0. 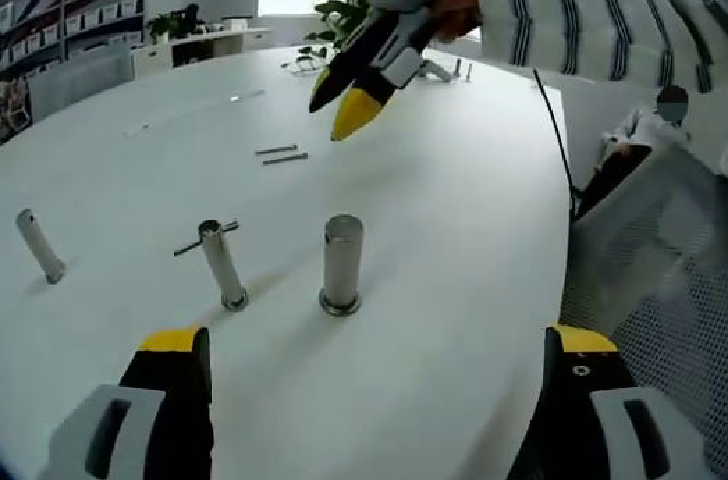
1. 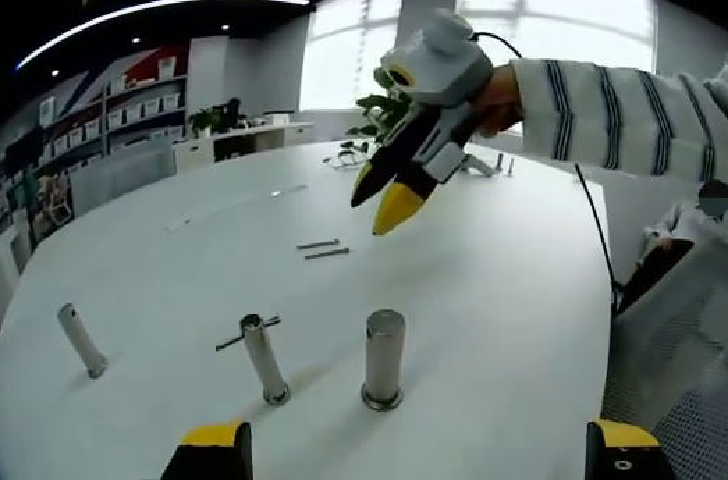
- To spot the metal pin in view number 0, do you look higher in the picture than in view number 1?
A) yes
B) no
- A) yes
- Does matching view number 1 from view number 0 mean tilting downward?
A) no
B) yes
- A) no
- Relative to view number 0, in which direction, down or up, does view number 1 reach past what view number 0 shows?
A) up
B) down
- A) up
